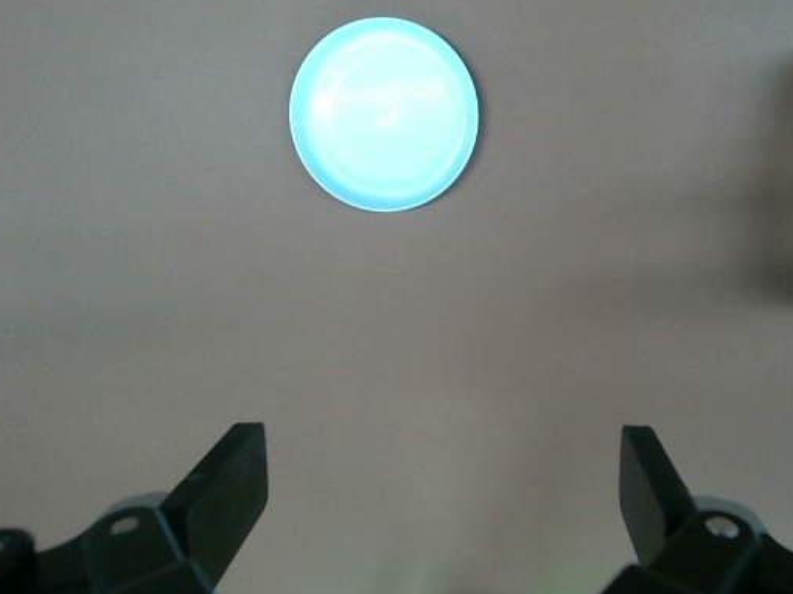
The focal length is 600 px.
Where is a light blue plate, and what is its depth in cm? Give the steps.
Location: (384, 112)
Endpoints: (384, 17), (384, 210)
Span in pixels = 210 - 17 = 193 px
Actual span ≈ 18.5 cm
Depth = focal length * actual span / span in pixels = 600 * 18.5 / 193 = 57.5 cm
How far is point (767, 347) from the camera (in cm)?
61.5
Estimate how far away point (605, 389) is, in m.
0.63
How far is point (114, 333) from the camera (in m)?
0.65
